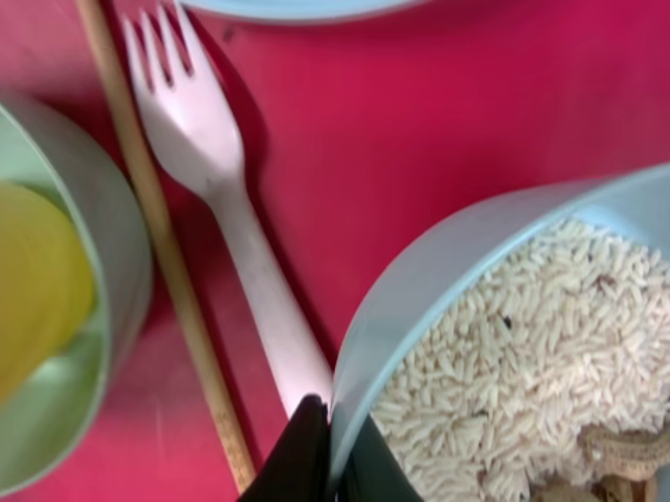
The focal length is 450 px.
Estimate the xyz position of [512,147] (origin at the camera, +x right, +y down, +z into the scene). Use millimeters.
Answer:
(50, -29, 128)

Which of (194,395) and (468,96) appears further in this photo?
(194,395)

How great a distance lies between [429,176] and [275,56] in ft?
0.18

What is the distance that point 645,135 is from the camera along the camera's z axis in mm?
124

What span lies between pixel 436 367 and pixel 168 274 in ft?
0.28

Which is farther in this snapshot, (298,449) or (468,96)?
(468,96)

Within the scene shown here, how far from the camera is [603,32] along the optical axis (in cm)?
11.8

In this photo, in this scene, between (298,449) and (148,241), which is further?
(148,241)

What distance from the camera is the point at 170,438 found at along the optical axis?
0.16 m

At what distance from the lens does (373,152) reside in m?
0.13

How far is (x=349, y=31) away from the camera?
124 millimetres

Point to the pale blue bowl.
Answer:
[559, 209]

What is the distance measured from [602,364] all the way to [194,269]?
0.405ft

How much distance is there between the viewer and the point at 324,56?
0.13 meters

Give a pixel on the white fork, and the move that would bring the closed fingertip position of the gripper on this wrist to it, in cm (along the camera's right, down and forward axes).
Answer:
(225,183), offset (-3.1, -5.4, 3.6)

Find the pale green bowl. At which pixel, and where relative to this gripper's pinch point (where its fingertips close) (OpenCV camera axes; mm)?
[99,225], offset (-54, -41, 10)

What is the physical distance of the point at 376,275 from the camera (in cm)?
14.0

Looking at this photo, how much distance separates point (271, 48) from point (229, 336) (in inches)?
3.56

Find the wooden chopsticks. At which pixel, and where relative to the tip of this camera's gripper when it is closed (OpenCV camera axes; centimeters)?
[175, 271], offset (-4.9, -2.8, 4.6)

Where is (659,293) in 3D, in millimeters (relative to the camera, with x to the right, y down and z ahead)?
(88, 11, 122)

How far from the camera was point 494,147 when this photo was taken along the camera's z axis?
0.13m
